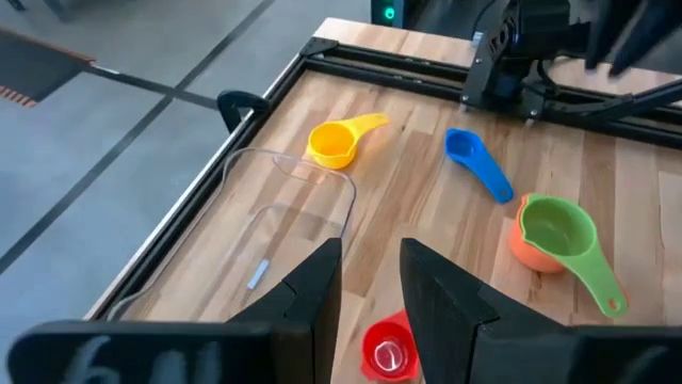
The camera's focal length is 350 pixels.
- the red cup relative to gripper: 39 mm right, then 228 mm down, then 197 mm forward
